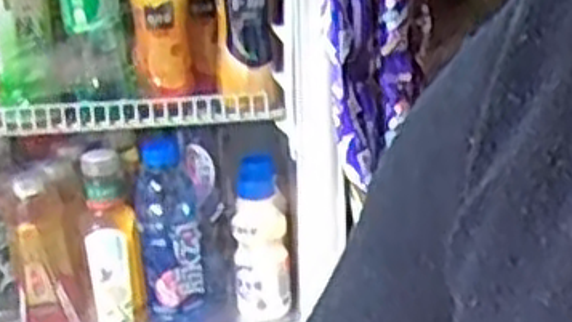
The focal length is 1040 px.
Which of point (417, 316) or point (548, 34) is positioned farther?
point (417, 316)

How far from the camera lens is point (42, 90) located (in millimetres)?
1038

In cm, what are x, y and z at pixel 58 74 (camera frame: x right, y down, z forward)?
(-23.2, -8.8, 105.9)

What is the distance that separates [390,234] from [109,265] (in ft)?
2.753

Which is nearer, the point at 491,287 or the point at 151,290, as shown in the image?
the point at 491,287

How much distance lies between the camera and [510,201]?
0.787ft

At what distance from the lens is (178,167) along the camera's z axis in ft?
3.663

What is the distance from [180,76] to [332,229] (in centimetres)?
22.7

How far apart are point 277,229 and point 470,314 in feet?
2.883

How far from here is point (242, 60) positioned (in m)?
1.052

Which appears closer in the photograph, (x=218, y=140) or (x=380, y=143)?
(x=380, y=143)

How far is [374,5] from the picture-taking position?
937 millimetres

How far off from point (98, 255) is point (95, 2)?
0.874 feet

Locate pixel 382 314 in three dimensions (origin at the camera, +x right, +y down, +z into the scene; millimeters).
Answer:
(29, 46, 309)

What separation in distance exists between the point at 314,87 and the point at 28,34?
0.291 m

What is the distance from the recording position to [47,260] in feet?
3.537

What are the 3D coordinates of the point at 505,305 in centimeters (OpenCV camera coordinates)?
(5.0, 3.3, 23.5)

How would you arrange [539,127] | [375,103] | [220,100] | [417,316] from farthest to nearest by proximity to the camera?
[220,100]
[375,103]
[417,316]
[539,127]

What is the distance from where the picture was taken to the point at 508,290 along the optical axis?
0.235 metres

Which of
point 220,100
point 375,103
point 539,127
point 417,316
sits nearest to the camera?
point 539,127

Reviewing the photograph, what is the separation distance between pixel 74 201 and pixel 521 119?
925 mm

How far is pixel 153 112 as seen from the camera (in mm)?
1043

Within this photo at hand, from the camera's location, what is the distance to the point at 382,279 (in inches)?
12.08
